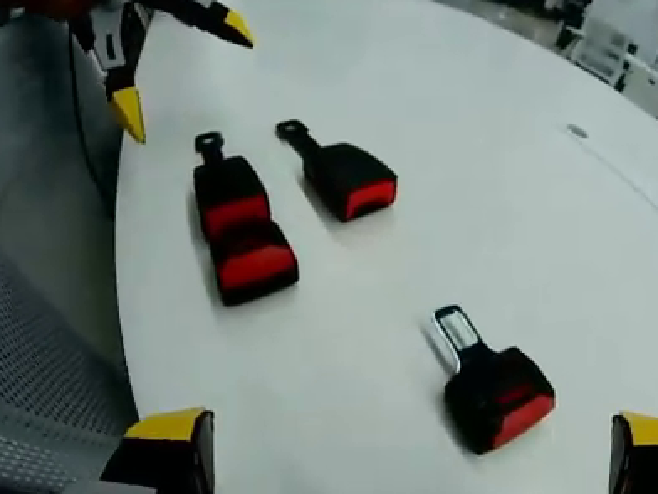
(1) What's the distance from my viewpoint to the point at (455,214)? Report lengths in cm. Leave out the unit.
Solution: 29.1
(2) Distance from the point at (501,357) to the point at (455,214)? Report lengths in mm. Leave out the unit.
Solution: 146
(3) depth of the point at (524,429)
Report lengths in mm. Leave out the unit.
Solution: 154
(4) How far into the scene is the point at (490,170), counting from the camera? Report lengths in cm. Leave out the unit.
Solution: 34.2
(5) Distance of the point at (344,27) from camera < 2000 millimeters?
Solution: Yes.
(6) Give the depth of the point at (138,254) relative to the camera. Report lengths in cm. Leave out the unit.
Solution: 24.2
